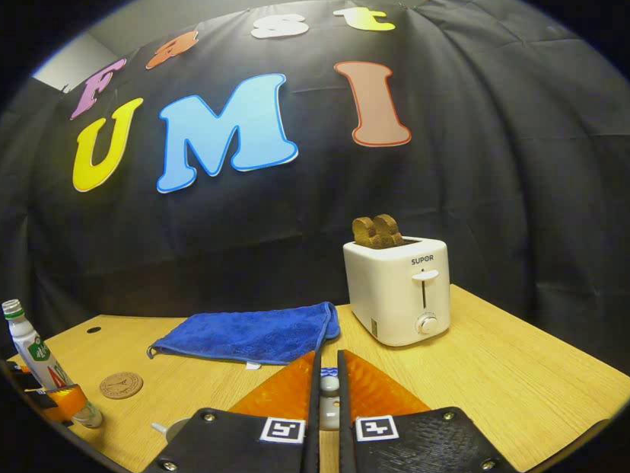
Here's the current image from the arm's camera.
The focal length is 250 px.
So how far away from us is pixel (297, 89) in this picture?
~530mm

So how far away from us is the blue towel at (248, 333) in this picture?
~386mm

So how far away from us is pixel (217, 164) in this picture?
~519mm

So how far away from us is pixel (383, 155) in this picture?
~550mm

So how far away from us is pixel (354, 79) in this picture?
~540mm

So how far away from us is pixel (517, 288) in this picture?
~455mm

